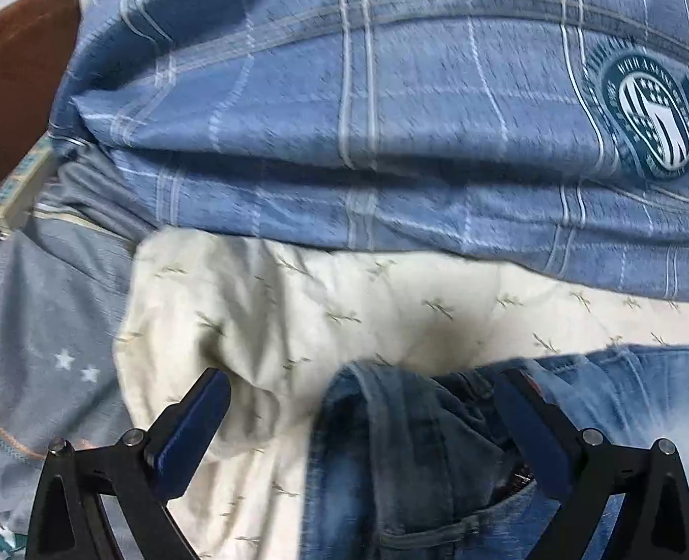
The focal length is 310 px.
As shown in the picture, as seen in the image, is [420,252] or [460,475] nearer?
[460,475]

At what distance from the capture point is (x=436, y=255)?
23.0 centimetres

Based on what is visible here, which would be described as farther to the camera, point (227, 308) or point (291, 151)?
point (291, 151)

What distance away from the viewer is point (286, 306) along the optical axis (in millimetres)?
202

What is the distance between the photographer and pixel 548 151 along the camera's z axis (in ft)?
0.498

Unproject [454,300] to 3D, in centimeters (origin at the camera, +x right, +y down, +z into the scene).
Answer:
(8.0, 1.5, 21.7)

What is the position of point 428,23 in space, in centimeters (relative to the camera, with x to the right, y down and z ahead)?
(5.4, -17.4, 15.2)

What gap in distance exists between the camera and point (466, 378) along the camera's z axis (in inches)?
7.34

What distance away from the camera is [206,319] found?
140 millimetres

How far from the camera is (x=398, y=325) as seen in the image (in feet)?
0.692

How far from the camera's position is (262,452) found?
0.567 feet

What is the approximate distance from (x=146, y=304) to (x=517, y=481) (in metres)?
0.222

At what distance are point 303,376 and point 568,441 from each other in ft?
0.512

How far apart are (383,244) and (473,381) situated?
0.116 meters

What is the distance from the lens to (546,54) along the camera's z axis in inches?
5.49

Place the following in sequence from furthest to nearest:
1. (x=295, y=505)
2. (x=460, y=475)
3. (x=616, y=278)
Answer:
(x=616, y=278) → (x=295, y=505) → (x=460, y=475)

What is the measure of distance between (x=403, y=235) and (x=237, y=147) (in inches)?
5.08

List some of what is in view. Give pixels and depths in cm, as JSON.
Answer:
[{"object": "blue plaid duvet", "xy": [361, 109], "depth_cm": 15.8}, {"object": "jeans", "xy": [412, 480], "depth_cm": 13.3}]
